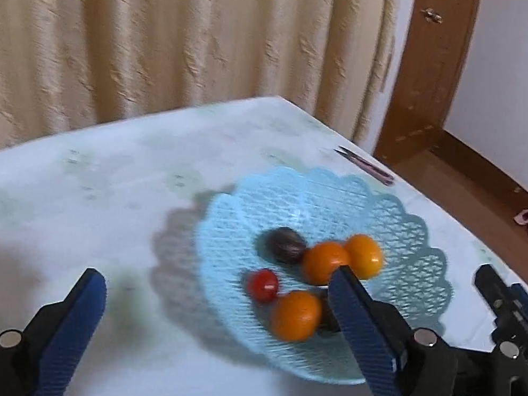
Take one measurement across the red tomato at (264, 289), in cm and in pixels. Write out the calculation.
Physical size ≈ 2.7 cm
Opposite edges: (258, 270), (268, 302)
Size in pixels = sqrt((268 - 258)^2 + (302 - 270)^2) = 34 px
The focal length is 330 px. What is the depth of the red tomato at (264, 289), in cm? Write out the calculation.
Distance from the camera = focal length * physical size / size in pixels = 330 * 2.7 / 34 = 26.2 cm
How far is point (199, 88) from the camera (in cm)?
67.6
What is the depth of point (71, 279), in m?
0.26
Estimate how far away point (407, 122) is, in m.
1.64
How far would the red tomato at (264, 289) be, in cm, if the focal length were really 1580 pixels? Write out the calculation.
Distance from the camera = focal length * physical size / size in pixels = 1580 * 2.7 / 34 = 125.5 cm
